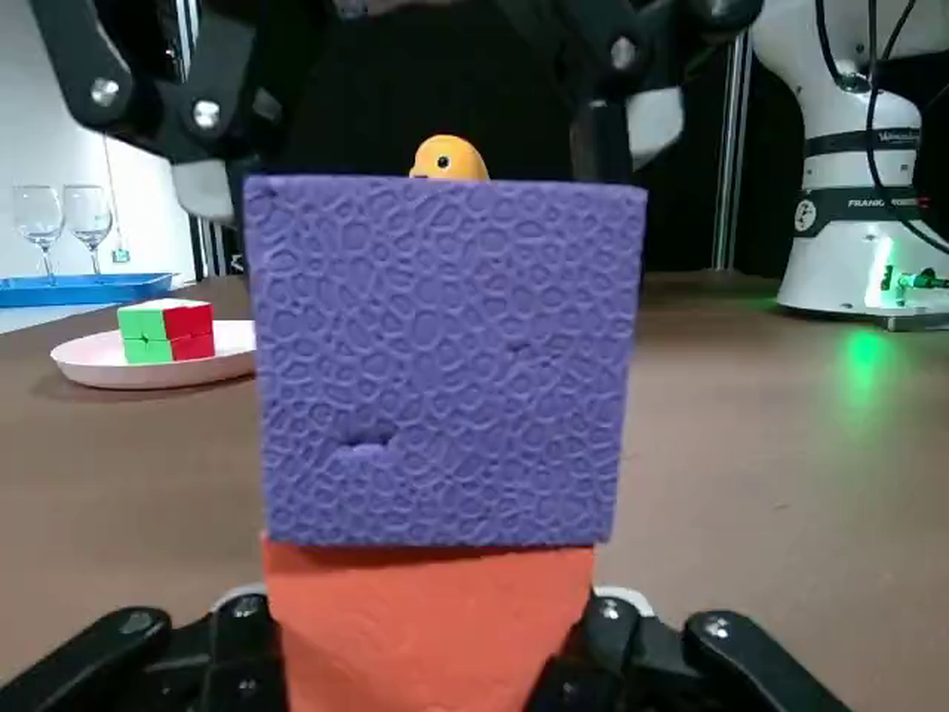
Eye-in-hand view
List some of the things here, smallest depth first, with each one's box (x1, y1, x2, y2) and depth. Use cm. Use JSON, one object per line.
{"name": "rubik's cube", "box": [117, 298, 215, 365], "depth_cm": 44.4}
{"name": "pink plate", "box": [50, 320, 255, 390], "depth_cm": 46.9}
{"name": "yellow rubber duck", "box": [409, 135, 489, 181], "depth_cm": 79.7}
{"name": "blue tray", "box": [0, 273, 173, 309], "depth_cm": 100.1}
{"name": "wine glass", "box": [12, 185, 64, 285], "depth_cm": 104.9}
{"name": "wine glass", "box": [64, 185, 113, 277], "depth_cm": 109.3}

